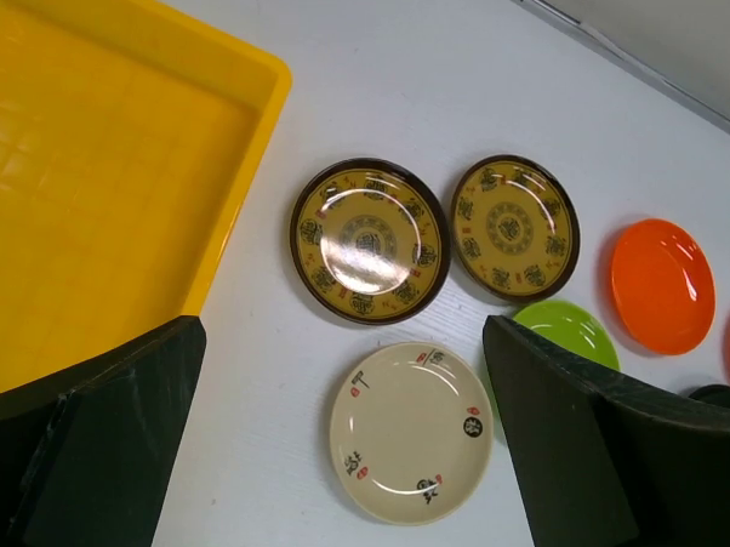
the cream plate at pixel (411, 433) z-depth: 16.4 inches.
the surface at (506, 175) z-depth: 19.1 inches.
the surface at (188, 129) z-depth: 15.6 inches.
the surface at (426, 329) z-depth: 17.2 inches.
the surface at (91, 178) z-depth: 14.4 inches.
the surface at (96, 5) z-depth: 13.6 inches.
